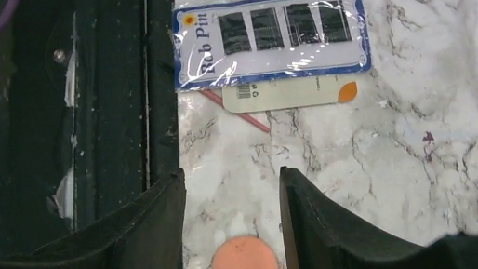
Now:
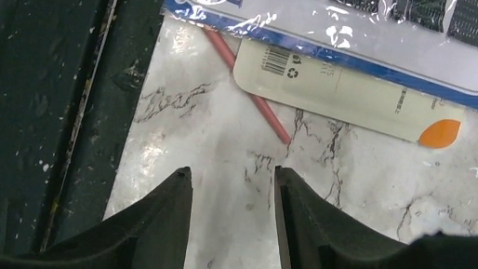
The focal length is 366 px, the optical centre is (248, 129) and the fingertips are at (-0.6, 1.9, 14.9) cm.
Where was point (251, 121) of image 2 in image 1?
[244, 128]
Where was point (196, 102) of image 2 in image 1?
[210, 131]
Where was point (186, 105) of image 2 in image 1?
[205, 135]
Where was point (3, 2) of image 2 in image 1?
[90, 122]
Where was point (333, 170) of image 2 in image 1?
[300, 136]
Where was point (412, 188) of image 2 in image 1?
[349, 128]
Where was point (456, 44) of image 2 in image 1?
[331, 44]
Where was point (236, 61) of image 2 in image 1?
[223, 100]
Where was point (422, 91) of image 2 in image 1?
[326, 74]
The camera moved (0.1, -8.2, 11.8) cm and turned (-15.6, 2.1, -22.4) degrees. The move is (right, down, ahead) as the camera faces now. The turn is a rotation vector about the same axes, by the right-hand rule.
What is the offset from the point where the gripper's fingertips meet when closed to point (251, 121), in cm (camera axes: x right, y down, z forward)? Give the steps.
Match in image 1: (244, 128)
Lens distortion: small
Without the rotation = (244, 128) rotated by (15.6, -2.1, 22.4) degrees = (251, 24)
Shift in y = 24 - 121 = -97 px
Pixels from centre = 24 - 129 = -105 px
Depth = (focal length * move down - pixels from centre * move ahead) / shift = (366 * (-8.2) - (-105) * 11.8) / (-97) = (-3001.2 - (-1239)) / (-97) = -1762.2 / (-97) = 18.2 cm
Right of the camera = (x - centre x) * depth / focal length = (251 - 248) * 18.2 / 366 = 0.1 cm
Down from the camera = (y - centre y) * depth / focal length = (121 - 129) * 18.2 / 366 = -0.4 cm
From the fingertips = (right, down, depth) - fingertips = (0.1, -0.4, 18.2) - (-0.6, 1.9, 14.9) = (0.7, -2.3, 3.3) cm
Would closing now pinch that exact spot? no
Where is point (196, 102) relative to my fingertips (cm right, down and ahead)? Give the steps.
Match in image 1: (210, 131)
Lens distortion: small
Without the rotation = (210, 131) rotated by (15.6, -2.1, 22.4) degrees = (217, 13)
Shift in y = 13 - 102 = -89 px
Pixels from centre = 13 - 129 = -116 px
Depth = (focal length * move down - pixels from centre * move ahead) / shift = (366 * (-8.2) - (-116) * 11.8) / (-89) = (-3001.2 - (-1368.8)) / (-89) = -1632.4 / (-89) = 18.3 cm
Right of the camera = (x - centre x) * depth / focal length = (196 - 248) * 18.3 / 366 = -2.6 cm
Down from the camera = (y - centre y) * depth / focal length = (102 - 129) * 18.3 / 366 = -1.4 cm
From the fingertips = (right, down, depth) - fingertips = (-2.6, -1.4, 18.3) - (-0.6, 1.9, 14.9) = (-2.0, -3.3, 3.4) cm
Would closing now pinch that exact spot? no
